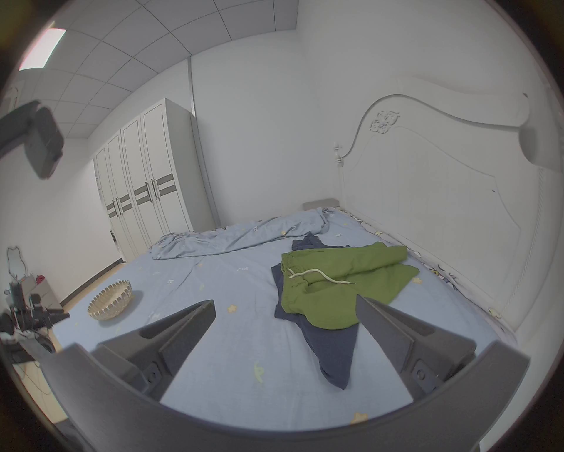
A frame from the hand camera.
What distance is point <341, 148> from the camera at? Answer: around 42.4 inches
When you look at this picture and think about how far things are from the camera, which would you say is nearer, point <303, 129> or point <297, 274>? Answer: point <297, 274>
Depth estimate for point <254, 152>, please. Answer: around 67.4 inches
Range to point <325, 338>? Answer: around 11.3 inches
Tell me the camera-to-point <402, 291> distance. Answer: around 14.2 inches
